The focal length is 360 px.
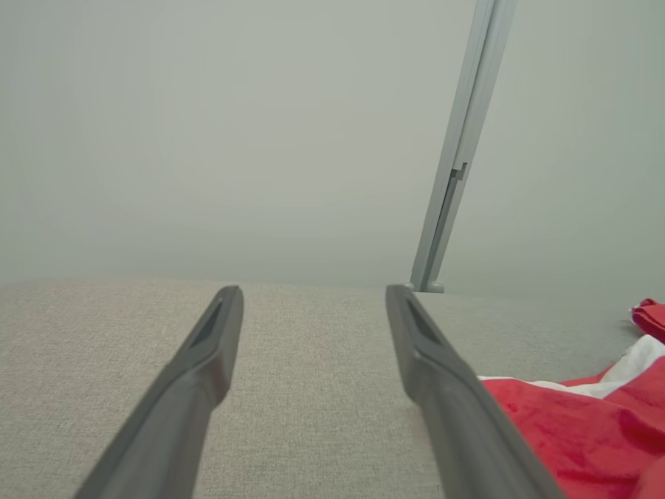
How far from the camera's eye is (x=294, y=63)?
622 mm

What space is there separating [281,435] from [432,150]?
0.61 meters

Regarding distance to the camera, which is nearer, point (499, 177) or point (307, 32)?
point (307, 32)

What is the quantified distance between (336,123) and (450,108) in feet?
0.70

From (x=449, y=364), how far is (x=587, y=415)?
0.762 ft

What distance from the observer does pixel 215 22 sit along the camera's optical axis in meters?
0.58

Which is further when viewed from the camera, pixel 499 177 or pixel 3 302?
pixel 499 177

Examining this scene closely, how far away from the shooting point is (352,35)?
2.039 feet

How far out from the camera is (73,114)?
1.940 feet

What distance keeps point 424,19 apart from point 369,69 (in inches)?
4.75

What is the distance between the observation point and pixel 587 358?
0.36 meters

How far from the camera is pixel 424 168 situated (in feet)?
2.36

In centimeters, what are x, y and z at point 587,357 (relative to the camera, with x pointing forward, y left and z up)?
(36.8, -26.1, -11.1)

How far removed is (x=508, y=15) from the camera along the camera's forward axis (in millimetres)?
660

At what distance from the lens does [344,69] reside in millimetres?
637

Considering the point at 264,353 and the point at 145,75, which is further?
the point at 145,75

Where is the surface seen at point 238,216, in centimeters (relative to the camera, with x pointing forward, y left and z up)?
(69.4, 18.0, 6.2)

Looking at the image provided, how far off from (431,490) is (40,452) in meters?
0.24

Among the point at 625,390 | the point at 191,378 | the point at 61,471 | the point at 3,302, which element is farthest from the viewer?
the point at 3,302

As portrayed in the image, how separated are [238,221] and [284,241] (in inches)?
3.84

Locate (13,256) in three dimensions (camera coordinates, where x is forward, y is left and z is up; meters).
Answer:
(0.664, 0.615, -0.012)

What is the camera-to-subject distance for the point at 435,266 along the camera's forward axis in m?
0.80

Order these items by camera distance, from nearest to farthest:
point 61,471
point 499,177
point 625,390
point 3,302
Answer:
point 61,471, point 625,390, point 3,302, point 499,177
